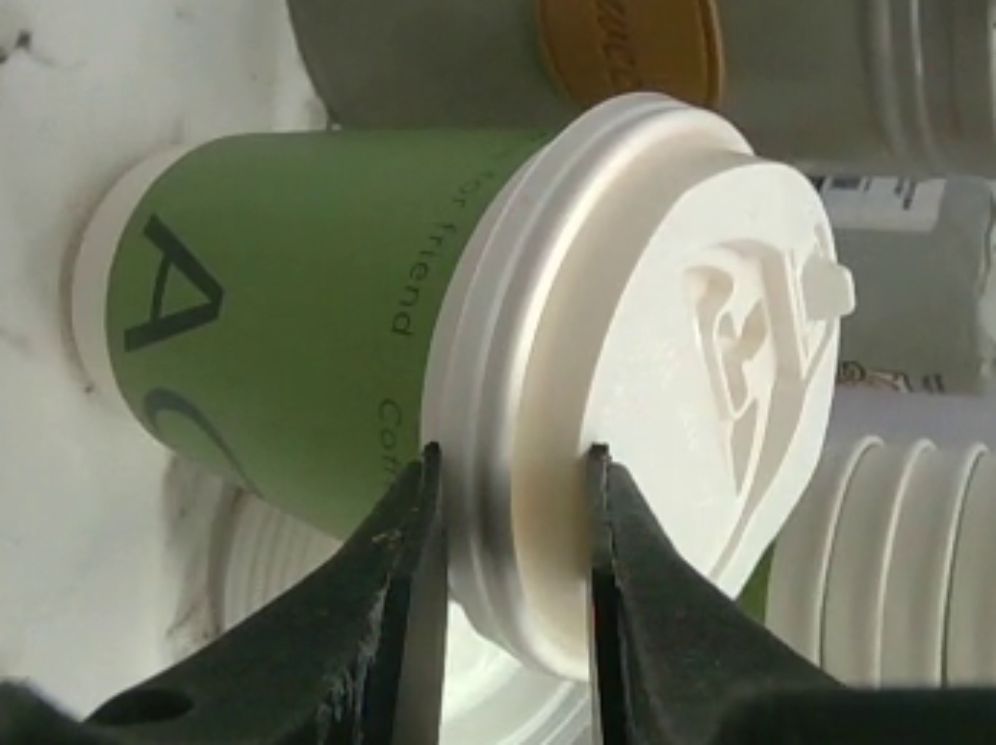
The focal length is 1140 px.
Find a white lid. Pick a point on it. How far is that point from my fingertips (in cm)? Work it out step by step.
Where the fingertips would meet: pixel (518, 485), depth ≈ 14.9 cm
White lid: pixel (651, 293), depth ≈ 15.0 cm
Forward = object depth − fingertip depth = 15.0 − 14.9 = 0.1 cm
Right of the fingertips ≈ 1.7 cm
Down from the fingertips ≈ -2.5 cm
Total distance = √(forward² + right² + down²) = √(0.1² + 1.7² + (-2.5)²) = 3.0 cm
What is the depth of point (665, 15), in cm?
22.0
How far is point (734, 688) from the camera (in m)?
0.076
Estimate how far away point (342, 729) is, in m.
0.079
